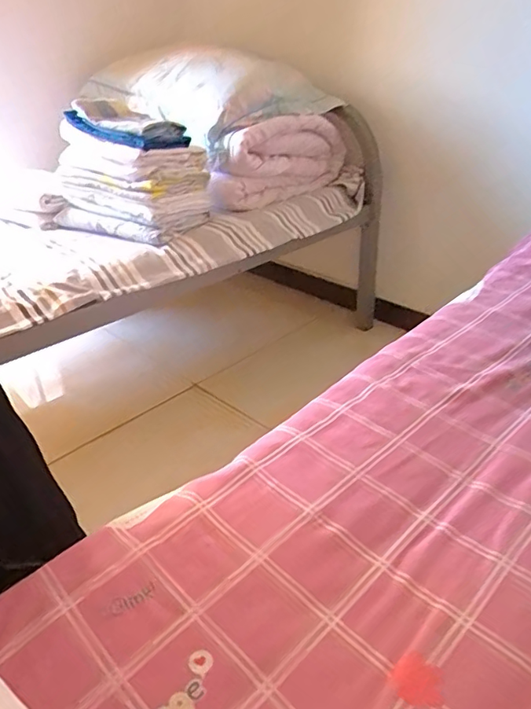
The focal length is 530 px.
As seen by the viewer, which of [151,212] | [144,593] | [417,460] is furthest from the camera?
[151,212]

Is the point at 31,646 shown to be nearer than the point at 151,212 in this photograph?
Yes

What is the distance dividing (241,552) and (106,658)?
12.7 centimetres

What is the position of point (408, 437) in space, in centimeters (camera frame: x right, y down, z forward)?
(15.4, 8.9, 56.8)

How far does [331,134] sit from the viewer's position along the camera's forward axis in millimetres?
1451

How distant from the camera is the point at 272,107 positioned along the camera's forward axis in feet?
4.426

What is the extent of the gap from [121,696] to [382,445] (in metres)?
0.327

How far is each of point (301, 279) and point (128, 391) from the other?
80.9cm

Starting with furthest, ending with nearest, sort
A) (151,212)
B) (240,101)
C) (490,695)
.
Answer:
(240,101)
(151,212)
(490,695)

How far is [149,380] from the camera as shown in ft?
5.597

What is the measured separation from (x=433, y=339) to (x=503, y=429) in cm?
17.9

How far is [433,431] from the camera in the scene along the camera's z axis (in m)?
0.579

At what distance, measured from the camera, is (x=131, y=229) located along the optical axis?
3.995 ft

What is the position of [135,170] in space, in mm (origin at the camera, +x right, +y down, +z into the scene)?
(-280, -395, 1138)

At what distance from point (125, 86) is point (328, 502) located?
142.3 centimetres

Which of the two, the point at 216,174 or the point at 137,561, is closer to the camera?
the point at 137,561

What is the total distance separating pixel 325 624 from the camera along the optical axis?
0.399m

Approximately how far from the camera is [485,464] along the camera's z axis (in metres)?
0.533

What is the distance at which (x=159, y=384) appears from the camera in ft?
5.529

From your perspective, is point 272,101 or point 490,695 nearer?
point 490,695

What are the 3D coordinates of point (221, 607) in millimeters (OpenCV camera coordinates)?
(-34, 194, 405)

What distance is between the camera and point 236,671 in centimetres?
36.9

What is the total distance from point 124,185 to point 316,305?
38.33 inches
